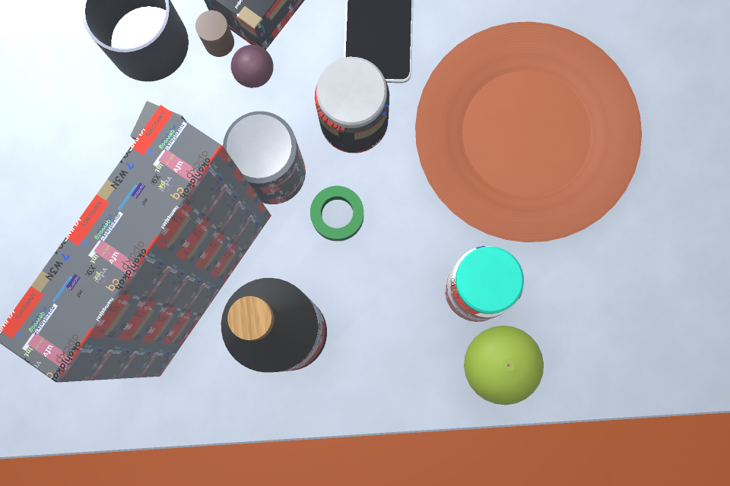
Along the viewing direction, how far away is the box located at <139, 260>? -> About 0.646 metres.
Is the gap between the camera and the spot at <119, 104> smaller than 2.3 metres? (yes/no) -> Yes.
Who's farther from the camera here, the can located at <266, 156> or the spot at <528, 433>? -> The spot at <528, 433>.
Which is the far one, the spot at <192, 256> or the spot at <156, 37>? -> The spot at <156, 37>.
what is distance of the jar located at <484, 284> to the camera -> About 0.836 metres.
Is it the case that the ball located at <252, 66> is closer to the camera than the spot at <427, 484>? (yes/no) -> Yes.
